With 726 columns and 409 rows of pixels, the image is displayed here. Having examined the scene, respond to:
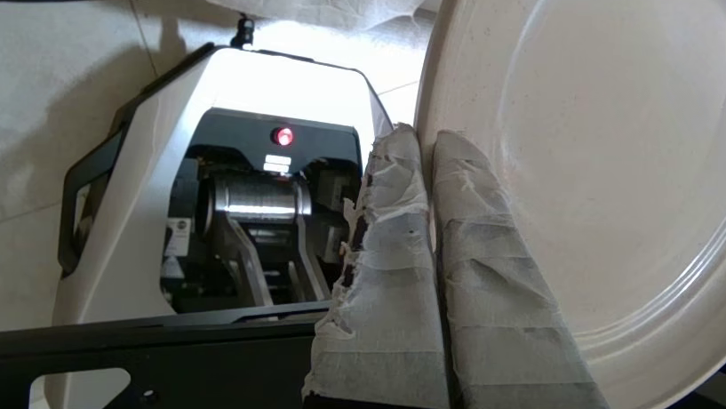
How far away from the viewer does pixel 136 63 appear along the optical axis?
0.988m

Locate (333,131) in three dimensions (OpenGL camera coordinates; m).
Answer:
(-0.045, 0.118, -0.928)

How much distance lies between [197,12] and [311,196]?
0.380m

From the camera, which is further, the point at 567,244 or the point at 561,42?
the point at 567,244

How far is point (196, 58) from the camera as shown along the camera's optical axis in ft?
2.691

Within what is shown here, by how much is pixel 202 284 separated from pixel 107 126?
0.314m

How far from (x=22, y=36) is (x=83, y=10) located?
100 millimetres

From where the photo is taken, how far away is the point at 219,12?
102.6 centimetres

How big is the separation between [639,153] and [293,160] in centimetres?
74.5

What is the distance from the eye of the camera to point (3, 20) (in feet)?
2.907

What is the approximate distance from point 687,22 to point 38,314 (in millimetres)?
1090

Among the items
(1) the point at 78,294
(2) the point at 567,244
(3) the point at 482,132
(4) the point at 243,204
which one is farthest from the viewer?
(4) the point at 243,204

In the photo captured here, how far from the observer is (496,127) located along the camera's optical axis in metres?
0.170

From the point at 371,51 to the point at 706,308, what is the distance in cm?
97.3

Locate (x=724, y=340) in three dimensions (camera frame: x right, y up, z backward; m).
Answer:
(0.129, -0.049, -0.202)

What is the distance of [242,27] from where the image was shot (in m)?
0.857

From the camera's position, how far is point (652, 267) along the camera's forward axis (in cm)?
21.0

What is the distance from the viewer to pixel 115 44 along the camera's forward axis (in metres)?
0.967

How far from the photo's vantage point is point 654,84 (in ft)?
0.619

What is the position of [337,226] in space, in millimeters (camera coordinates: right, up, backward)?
(-44, -38, -1035)

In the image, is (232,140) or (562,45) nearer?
(562,45)

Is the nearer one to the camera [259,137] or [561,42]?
[561,42]

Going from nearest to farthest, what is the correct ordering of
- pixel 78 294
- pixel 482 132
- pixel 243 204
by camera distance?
pixel 482 132 < pixel 78 294 < pixel 243 204
